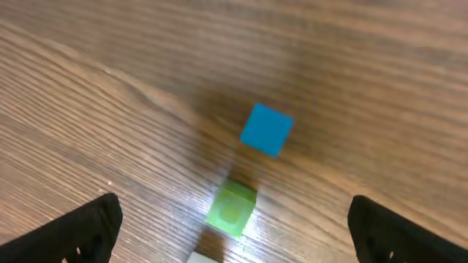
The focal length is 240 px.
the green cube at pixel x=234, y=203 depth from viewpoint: 6 in
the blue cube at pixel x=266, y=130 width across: 1 in
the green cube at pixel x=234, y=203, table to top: 1 in
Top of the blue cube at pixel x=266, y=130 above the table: 1 in
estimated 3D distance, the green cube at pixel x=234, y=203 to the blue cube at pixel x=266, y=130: 2 in
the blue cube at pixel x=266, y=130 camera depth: 6 in
